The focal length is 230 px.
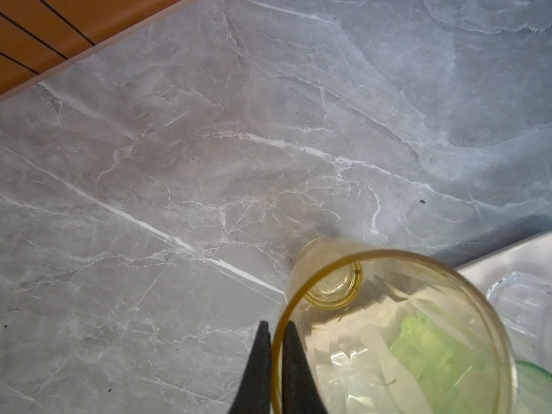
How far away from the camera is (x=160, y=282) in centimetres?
23.1

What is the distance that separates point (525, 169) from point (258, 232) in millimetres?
250

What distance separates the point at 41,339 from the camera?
0.785ft

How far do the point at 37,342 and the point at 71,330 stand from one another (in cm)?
3.8

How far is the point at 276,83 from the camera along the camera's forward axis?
0.741 feet

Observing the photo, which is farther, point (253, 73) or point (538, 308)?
point (253, 73)

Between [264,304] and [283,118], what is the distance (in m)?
0.169

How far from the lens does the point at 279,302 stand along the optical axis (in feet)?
0.730

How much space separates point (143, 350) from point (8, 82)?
1.019 feet

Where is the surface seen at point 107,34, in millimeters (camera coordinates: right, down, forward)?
(-184, -176, 251)

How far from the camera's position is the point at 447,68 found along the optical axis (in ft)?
0.704

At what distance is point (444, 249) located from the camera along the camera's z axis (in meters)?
0.212

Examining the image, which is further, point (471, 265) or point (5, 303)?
point (5, 303)

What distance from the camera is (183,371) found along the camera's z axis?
8.99 inches

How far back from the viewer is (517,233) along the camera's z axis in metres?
0.208

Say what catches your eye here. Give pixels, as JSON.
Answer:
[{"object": "tall translucent yellow tumbler", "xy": [390, 336]}]

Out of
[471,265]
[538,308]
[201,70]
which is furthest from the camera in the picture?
[201,70]

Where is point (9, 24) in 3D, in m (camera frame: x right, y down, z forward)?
(-0.248, -0.159, 0.214)
